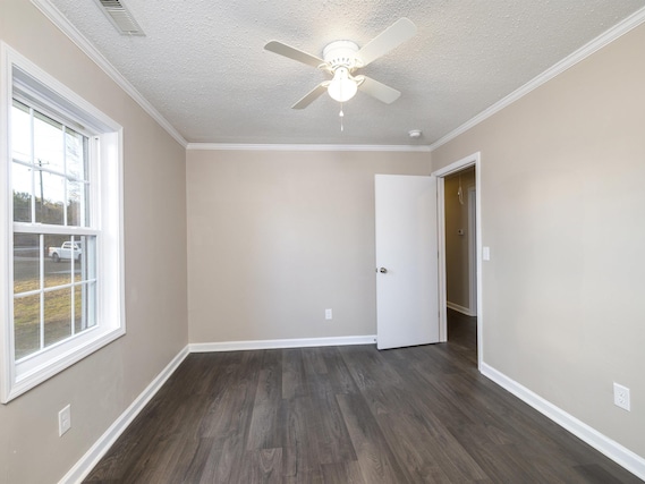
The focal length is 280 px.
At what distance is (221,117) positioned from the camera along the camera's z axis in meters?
2.54

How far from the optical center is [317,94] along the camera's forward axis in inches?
69.8

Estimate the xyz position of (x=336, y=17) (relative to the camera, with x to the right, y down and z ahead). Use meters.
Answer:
(0.07, -1.15, 1.42)

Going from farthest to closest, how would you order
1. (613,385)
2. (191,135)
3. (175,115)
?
(191,135), (175,115), (613,385)

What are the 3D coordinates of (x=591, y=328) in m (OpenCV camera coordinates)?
(1.64, 0.53, 1.77)

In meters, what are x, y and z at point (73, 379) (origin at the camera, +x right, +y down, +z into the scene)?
(-1.33, 0.73, 1.44)

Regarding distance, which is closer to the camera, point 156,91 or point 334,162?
point 156,91

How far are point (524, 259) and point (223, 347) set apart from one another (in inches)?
123

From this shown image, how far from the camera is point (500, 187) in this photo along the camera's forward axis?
245cm

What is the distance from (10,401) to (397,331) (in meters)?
3.08

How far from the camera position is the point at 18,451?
3.67ft

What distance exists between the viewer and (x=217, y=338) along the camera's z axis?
3227 millimetres

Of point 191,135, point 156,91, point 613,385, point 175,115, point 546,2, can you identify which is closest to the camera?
point 546,2

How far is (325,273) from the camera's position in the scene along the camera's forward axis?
11.1 ft

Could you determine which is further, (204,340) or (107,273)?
(204,340)

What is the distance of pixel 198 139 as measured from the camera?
3.09 m

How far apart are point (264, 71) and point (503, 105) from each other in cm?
198

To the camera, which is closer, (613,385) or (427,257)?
(613,385)

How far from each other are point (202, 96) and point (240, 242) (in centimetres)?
158

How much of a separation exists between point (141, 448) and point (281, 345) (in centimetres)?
173

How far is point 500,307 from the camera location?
2.47 metres

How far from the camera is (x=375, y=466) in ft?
5.19

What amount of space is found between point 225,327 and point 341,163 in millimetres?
2403
